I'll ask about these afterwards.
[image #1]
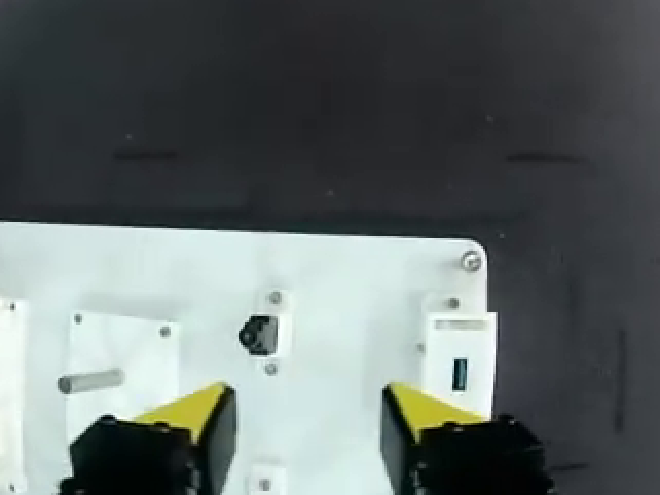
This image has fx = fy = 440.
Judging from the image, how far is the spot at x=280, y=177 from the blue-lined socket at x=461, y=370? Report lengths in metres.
0.123m
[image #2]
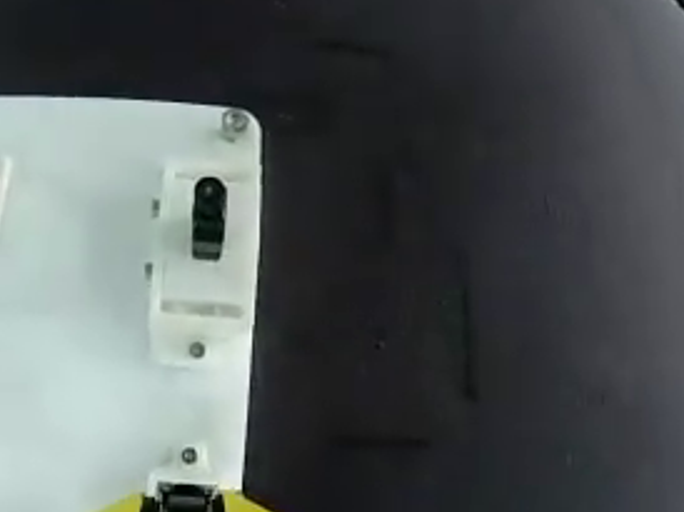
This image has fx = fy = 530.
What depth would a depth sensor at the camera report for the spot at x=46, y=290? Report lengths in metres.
0.147m
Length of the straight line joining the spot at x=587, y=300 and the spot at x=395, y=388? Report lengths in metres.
0.106m
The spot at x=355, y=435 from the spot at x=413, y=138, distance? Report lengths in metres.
0.119m
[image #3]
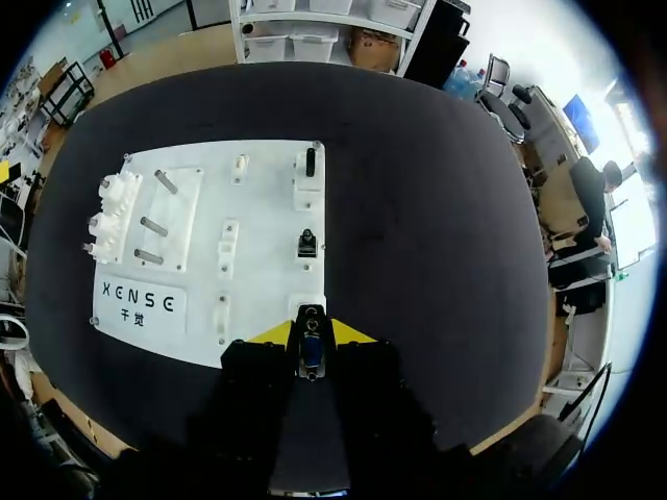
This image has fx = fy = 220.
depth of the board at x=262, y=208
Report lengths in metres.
0.217m
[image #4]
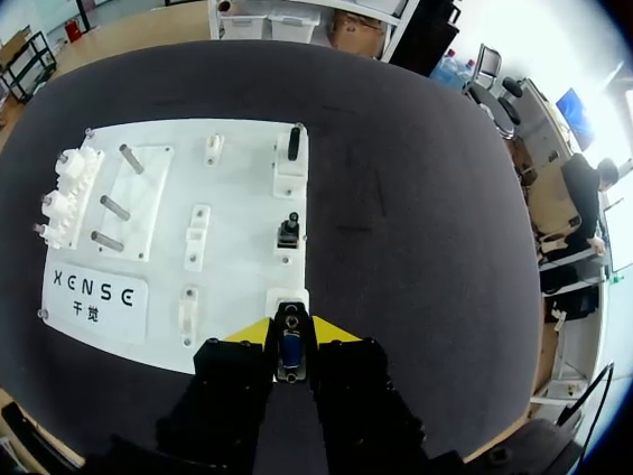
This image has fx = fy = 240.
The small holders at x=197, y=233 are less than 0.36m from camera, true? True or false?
true
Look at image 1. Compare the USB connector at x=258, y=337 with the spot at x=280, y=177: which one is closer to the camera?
the USB connector at x=258, y=337
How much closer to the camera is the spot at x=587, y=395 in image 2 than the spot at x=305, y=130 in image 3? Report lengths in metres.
0.051m
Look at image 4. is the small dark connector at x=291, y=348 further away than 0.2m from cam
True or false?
false
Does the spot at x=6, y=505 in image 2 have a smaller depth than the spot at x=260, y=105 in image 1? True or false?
true
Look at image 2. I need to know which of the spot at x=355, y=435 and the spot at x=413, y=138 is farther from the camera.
the spot at x=413, y=138
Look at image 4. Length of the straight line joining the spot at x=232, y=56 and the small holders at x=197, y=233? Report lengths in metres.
0.292m
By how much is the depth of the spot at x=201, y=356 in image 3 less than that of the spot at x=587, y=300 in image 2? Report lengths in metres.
0.050m
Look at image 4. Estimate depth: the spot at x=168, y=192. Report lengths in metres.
0.189m
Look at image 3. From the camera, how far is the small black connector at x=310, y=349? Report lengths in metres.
0.109m
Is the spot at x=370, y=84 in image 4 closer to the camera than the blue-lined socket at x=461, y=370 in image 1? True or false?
false
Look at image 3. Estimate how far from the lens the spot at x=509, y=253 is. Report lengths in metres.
0.254m
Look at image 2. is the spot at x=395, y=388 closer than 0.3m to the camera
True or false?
true
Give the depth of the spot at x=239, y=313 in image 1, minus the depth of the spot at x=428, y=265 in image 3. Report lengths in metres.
-0.038m
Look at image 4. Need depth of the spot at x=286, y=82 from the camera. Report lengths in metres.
0.270m
